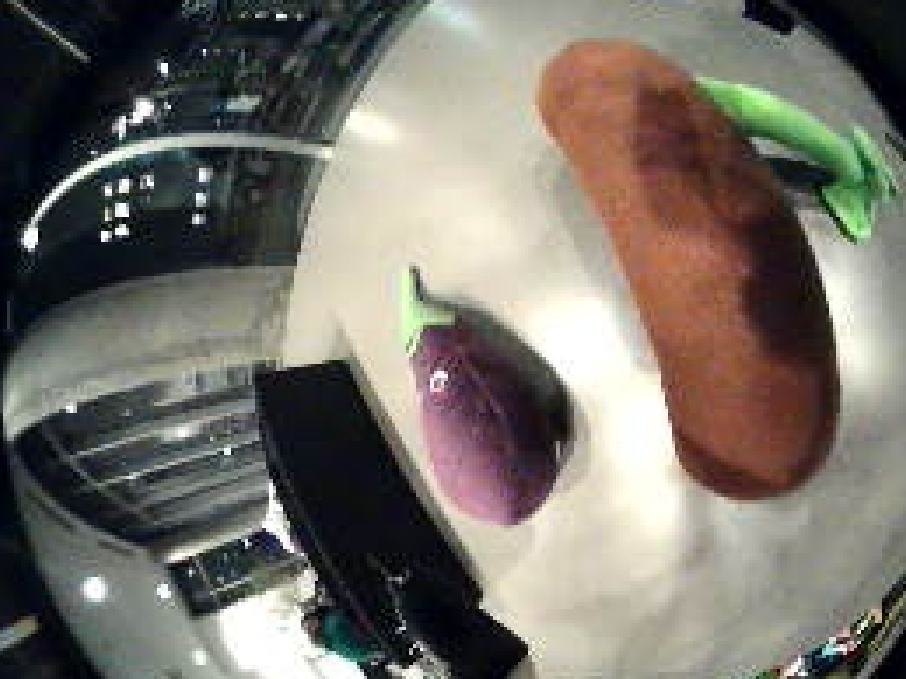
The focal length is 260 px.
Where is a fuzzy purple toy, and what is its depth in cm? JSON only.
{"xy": [491, 411], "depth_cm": 14.0}
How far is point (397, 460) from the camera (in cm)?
33.1
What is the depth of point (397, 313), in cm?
27.3
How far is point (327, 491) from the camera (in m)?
0.25
